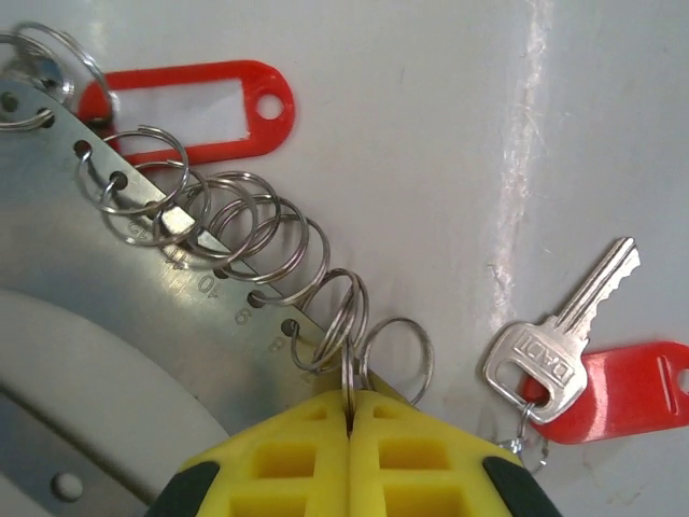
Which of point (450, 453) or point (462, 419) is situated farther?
point (462, 419)

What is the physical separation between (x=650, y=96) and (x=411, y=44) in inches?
2.47

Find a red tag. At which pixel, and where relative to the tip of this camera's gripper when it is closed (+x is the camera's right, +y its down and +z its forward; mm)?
(198,102), offset (-37, -72, 7)

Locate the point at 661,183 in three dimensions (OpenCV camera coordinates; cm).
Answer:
(8.2, -1.9, 10.9)

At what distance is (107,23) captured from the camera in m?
0.098

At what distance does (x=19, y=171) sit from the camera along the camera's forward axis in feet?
0.328

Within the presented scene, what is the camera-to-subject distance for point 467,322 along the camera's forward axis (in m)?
0.110

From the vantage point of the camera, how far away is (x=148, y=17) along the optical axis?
0.323 ft

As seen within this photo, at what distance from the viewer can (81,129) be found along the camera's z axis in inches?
3.92

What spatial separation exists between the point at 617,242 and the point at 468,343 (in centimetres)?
4.7

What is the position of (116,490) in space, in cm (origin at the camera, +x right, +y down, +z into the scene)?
(-5.9, 6.0, 10.9)

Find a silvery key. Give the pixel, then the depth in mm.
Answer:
(548,355), 111 mm

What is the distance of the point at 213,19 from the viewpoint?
0.099 m

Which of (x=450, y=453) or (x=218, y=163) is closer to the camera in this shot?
(x=450, y=453)

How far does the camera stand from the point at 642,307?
0.112 metres

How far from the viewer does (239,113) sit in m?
0.102

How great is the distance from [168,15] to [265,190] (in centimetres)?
4.6

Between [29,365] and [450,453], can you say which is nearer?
[450,453]

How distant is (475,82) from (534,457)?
10.0 cm
